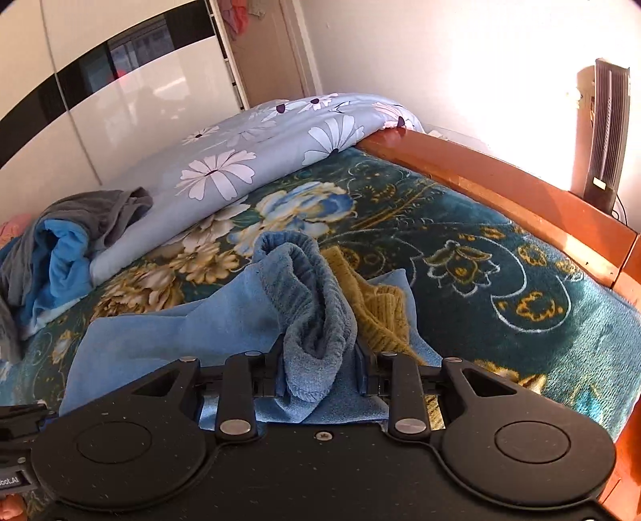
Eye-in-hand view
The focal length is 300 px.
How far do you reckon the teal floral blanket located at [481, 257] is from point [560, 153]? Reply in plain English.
The Euclidean distance from the teal floral blanket located at [481, 257] to point [560, 153] measures 144.6 cm.
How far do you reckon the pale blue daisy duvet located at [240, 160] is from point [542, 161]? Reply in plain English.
The Euclidean distance from the pale blue daisy duvet located at [240, 160] to point [542, 161] measures 156.1 cm.
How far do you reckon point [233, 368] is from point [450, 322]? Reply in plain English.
The Euclidean distance from point [233, 368] to point [450, 322] measures 22.6 cm.
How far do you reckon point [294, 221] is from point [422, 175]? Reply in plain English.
The Euclidean distance from point [294, 221] to point [422, 175] measures 23.1 cm.
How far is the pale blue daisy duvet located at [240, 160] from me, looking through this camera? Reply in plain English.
The pale blue daisy duvet located at [240, 160] appears at a camera distance of 54.6 cm.
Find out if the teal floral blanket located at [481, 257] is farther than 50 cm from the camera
No.
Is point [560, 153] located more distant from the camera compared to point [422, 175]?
Yes.
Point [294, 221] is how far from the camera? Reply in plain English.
The camera sees point [294, 221] at a depth of 44.8 cm.
